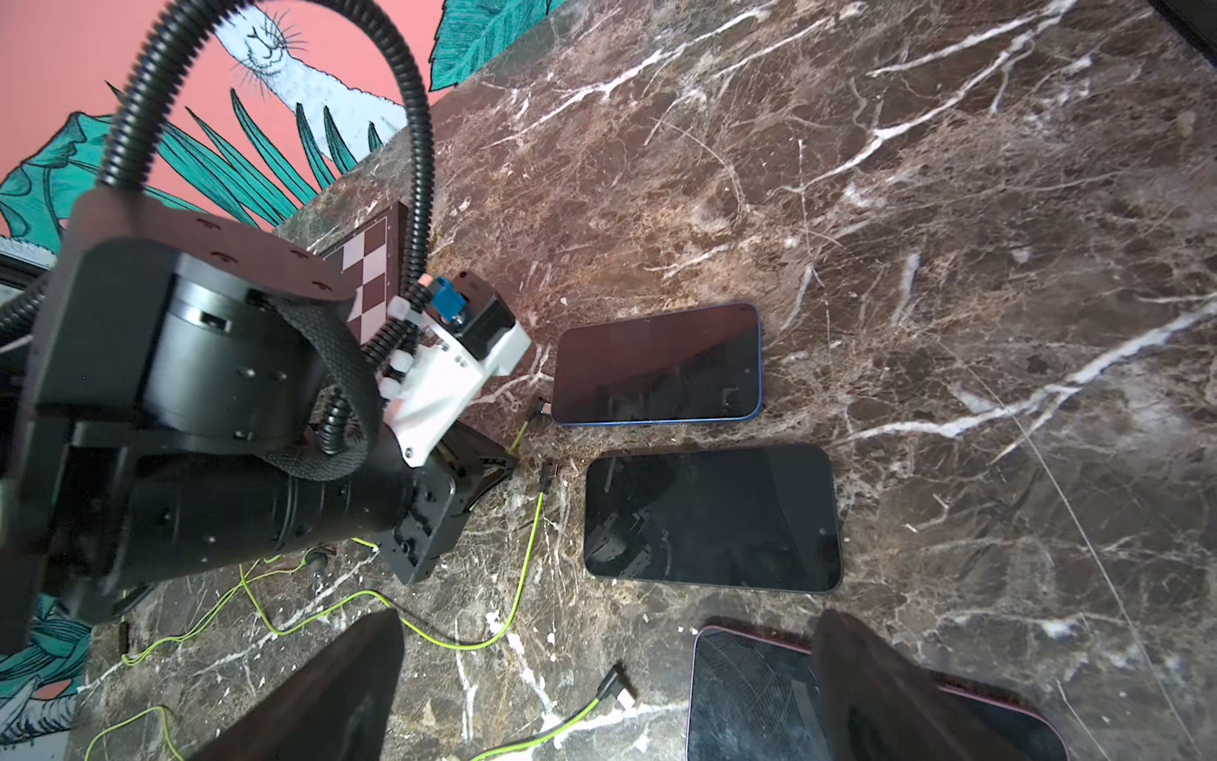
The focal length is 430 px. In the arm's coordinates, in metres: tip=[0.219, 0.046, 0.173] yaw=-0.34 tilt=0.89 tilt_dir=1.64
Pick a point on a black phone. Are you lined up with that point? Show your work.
Black phone: pixel (754, 693)
Spot straight below the gripper: (736, 585)
Gap right in the image ≈ 0.004 m
Gap up in the image ≈ -0.047 m
Image right, in the arm's axes = (cos(yaw), sin(yaw)) = (cos(-0.34), sin(-0.34)) = (0.943, -0.333)
Image up, in the arm's axes = (-sin(yaw), cos(yaw)) = (0.333, 0.943)
Move = gap right × image right + gap up × image up = 0.004 × (0.943, -0.333) + (-0.047) × (0.333, 0.943) = (-0.012, -0.046) m
Goal = tip + move = (0.219, 0.046) + (-0.012, -0.046) = (0.207, 0.000) m
Distance to move = √((-0.012)² + (-0.046)²) = 0.048 m
Lined up (within 0.02 m)? 0.048 ≥ 0.02, so no
